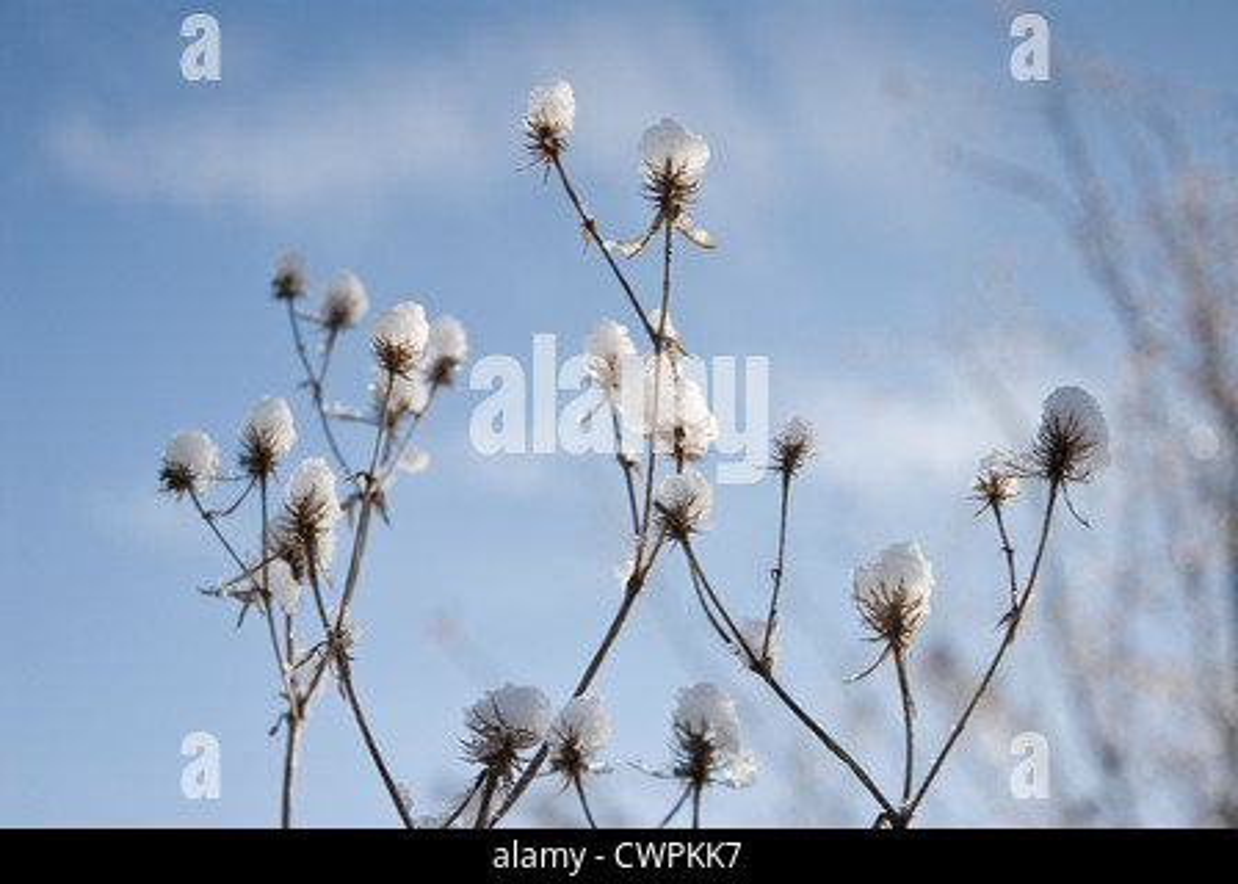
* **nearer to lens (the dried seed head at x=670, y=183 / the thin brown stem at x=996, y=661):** the thin brown stem
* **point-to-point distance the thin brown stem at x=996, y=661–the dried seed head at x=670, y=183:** 133 mm
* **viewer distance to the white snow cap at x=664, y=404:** 399 mm
